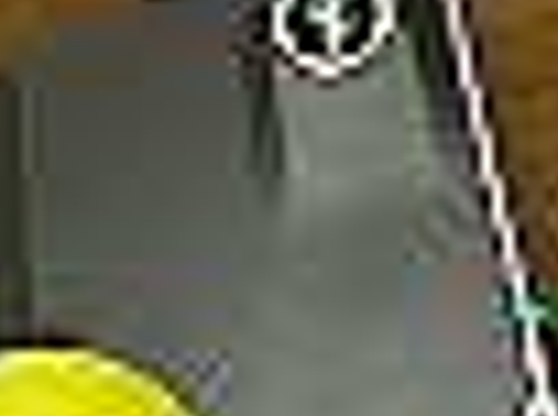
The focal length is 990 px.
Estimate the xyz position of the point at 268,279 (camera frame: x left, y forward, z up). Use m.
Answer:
(0.006, 0.476, -0.034)

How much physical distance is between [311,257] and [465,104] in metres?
0.101

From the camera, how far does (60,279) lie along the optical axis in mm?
499

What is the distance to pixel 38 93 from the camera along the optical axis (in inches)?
21.20

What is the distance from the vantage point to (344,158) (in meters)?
0.487

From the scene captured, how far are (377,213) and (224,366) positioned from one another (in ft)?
0.331

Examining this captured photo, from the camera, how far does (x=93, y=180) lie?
51.4 cm

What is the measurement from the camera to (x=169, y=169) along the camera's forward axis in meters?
0.506

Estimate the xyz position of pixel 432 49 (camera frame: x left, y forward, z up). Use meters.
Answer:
(-0.071, 0.498, 0.075)

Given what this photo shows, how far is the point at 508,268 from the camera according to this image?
45.5 centimetres

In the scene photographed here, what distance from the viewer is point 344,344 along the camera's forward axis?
1.500 feet

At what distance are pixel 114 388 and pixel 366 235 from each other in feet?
1.058

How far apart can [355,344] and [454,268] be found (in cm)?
5.5

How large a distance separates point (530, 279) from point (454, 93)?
0.451 feet

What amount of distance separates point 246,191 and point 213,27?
3.74 inches

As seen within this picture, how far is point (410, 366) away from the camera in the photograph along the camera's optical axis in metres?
0.447

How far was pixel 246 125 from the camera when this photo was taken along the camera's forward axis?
0.504 meters

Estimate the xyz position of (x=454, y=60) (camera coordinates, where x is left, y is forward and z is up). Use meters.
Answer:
(-0.080, 0.495, 0.070)
